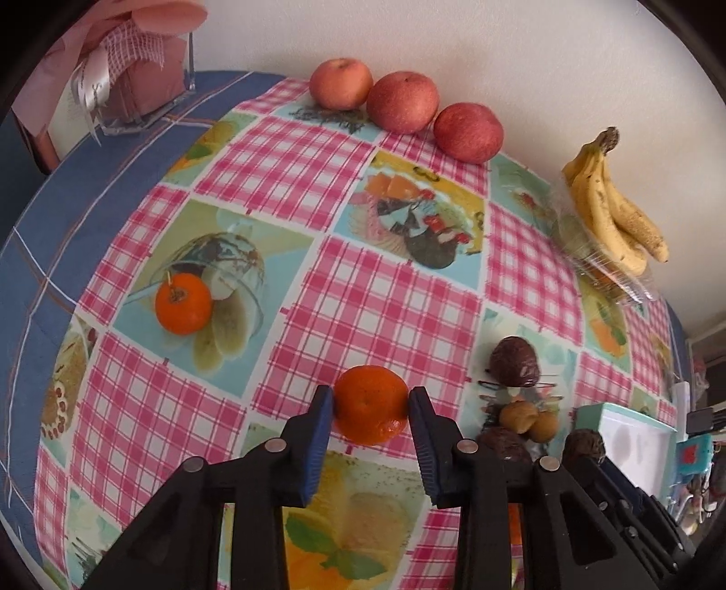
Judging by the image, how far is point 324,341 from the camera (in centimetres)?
16.5

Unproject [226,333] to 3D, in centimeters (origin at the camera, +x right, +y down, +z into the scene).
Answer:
(-8.5, 0.8, 15.3)

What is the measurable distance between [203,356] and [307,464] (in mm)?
113

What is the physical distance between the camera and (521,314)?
0.659 feet

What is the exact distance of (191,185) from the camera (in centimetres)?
17.9

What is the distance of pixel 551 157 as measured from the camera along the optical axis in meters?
0.28

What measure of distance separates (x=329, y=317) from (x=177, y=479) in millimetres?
129

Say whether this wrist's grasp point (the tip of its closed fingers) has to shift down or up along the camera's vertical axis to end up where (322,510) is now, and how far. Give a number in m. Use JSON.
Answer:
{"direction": "down", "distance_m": 0.075}

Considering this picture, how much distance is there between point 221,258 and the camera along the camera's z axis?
16.7 centimetres

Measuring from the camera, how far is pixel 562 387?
0.19 meters

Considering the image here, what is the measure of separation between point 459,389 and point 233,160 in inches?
10.11

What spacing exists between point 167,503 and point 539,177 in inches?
18.20

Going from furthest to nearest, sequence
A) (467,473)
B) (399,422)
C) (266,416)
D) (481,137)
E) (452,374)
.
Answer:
(481,137)
(452,374)
(266,416)
(399,422)
(467,473)

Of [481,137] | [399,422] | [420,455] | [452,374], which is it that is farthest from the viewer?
[481,137]

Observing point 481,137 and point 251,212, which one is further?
point 481,137

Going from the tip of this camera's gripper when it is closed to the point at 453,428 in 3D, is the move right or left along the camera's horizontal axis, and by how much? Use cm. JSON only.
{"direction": "right", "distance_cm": 2.9}

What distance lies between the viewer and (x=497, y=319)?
0.640ft

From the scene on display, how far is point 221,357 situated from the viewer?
0.15 meters

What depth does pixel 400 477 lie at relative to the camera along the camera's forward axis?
0.485 ft

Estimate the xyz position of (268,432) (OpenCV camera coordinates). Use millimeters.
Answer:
(-56, 63, 141)

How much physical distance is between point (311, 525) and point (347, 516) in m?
0.02

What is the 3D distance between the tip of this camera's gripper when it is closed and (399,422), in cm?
2.2

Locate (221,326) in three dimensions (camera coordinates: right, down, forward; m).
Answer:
(-0.089, 0.004, 0.154)

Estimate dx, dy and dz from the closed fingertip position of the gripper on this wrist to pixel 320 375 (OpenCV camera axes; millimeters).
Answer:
(-27, -2, 28)

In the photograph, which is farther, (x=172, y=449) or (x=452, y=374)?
(x=452, y=374)

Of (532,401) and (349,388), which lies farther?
(532,401)

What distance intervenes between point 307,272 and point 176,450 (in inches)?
5.58
